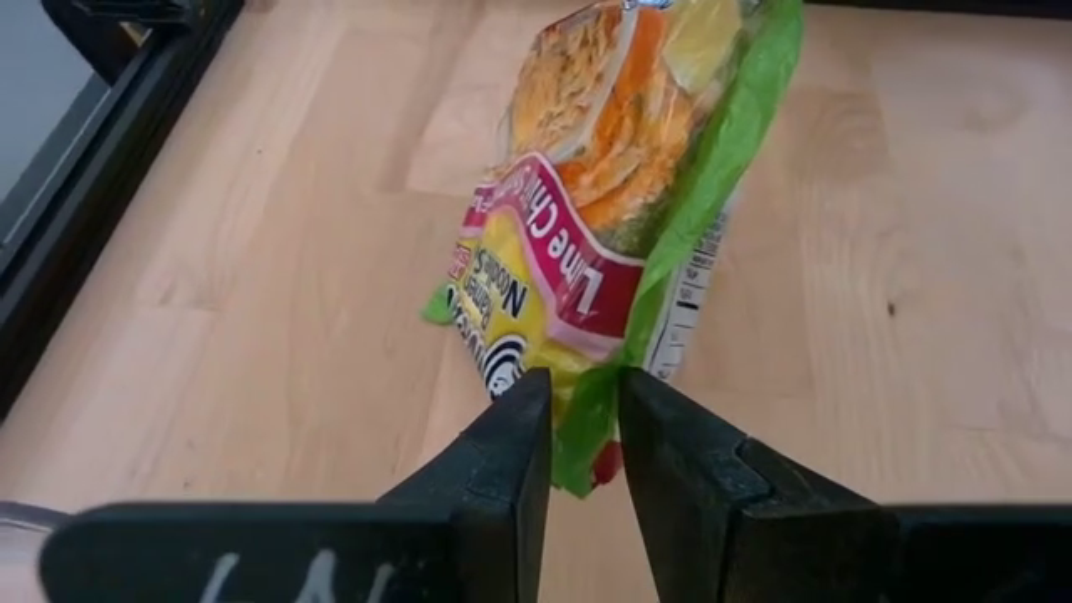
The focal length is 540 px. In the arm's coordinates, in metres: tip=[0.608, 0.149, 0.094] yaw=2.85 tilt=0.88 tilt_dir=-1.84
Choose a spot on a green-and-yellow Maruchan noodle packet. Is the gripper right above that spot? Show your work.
Green-and-yellow Maruchan noodle packet: at (620, 185)
Where the gripper would land: (590, 402)
Error right in the picture ≈ 0.006 m
Error up in the picture ≈ 0.032 m
Picture right, in the arm's axes = (cos(yaw), sin(yaw)) = (cos(2.85), sin(2.85)) = (-0.958, 0.287)
Picture up, in the arm's axes = (-sin(yaw), cos(yaw)) = (-0.287, -0.958)
Move = error right × picture right + error up × picture up = 0.006 × (-0.958, 0.287) + 0.032 × (-0.287, -0.958) = (-0.015, -0.029) m
Target = tip + move = (0.608, 0.149) + (-0.015, -0.029) = (0.593, 0.120) m
Length of the move = √((-0.015)² + (-0.029)²) = 0.033 m
Lined up (within 0.02 m)? 0.033 ≥ 0.02, so no
